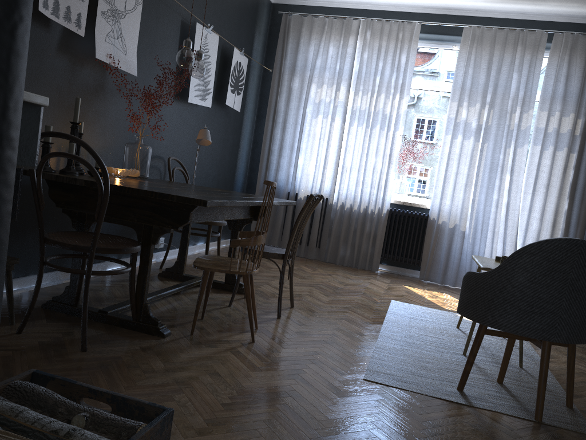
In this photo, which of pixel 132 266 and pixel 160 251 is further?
pixel 160 251

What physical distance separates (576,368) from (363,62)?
3.86m

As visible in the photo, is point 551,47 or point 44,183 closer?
point 44,183

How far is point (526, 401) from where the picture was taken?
2.42 meters

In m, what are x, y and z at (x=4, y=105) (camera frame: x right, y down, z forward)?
(-0.26, -0.11, 0.46)

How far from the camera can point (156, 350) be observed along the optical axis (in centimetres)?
235

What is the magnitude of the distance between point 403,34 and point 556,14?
156 centimetres

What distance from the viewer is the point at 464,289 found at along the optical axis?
242 cm

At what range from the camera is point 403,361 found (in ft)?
8.92

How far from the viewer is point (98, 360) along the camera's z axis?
214cm

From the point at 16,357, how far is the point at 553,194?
5043mm

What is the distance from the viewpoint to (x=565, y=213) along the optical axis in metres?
5.25

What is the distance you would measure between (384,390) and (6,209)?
81.5 inches

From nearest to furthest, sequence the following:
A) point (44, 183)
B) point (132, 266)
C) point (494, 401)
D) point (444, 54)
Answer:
point (494, 401) < point (132, 266) < point (44, 183) < point (444, 54)

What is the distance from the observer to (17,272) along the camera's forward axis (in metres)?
2.92

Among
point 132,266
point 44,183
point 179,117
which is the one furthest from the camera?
point 179,117

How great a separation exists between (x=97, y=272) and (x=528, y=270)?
188 cm

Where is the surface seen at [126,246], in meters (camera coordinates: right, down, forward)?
(-0.78, 0.09, 2.38)

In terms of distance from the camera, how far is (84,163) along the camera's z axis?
2.12m

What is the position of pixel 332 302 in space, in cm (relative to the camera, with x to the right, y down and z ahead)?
(31, 57, 390)

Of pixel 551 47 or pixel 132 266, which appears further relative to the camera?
pixel 551 47

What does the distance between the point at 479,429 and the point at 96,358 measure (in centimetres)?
160

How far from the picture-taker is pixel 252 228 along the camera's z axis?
6.11 meters
